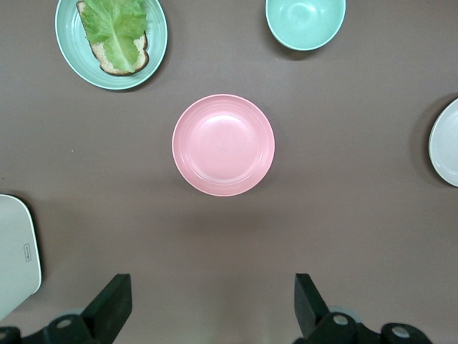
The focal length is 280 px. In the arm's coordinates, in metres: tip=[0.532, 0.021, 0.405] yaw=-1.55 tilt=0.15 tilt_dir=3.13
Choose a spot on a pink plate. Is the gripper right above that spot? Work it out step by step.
Pink plate: pixel (222, 145)
Where the gripper would land: (227, 158)
Offset right in the image ≈ -0.007 m
Offset up in the image ≈ 0.027 m
Image right, in the arm's axes = (cos(yaw), sin(yaw)) = (cos(-1.55), sin(-1.55)) = (0.021, -1.000)
Image up, in the arm's axes = (-sin(yaw), cos(yaw)) = (1.000, 0.021)
Move = offset right * image right + offset up * image up = -0.007 * (0.021, -1.000) + 0.027 * (1.000, 0.021) = (0.027, 0.008) m
Target = tip + move = (0.532, 0.021) + (0.027, 0.008) = (0.559, 0.029) m
Distance to move = sqrt(0.027^2 + 0.008^2) = 0.028 m
Lined up (within 0.02 m)? 0.028 >= 0.02, so no
